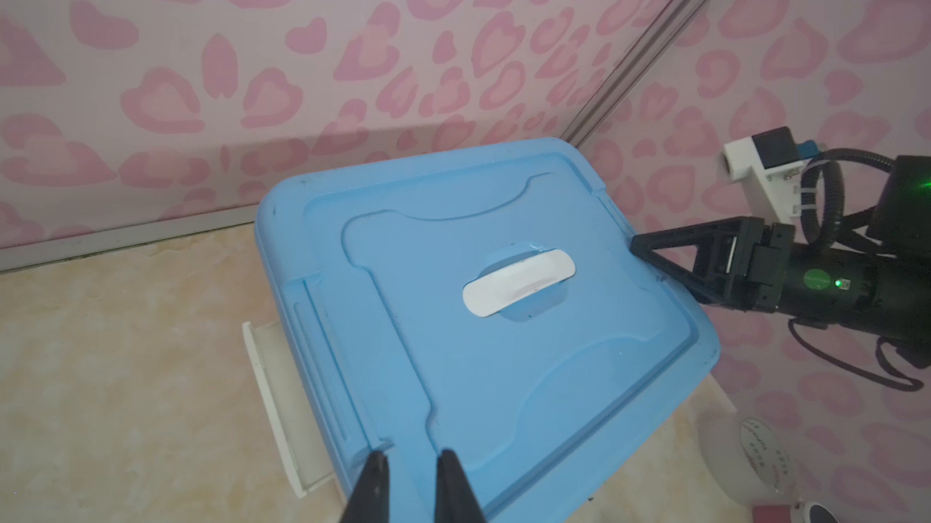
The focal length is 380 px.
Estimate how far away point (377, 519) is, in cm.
7.1
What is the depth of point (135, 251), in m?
0.371
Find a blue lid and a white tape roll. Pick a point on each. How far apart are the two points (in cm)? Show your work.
Blue lid: pixel (539, 387), depth ~ 24.1 cm
White tape roll: pixel (748, 461), depth ~ 44.9 cm
Difference across the image ~ 35.2 cm
Depth difference = 44.9 - 24.1 = 20.8 cm
Total distance = sqrt(difference across the image**2 + depth difference**2) = sqrt(35.2**2 + 20.8**2) = 40.9 cm
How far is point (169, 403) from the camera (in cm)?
31.9
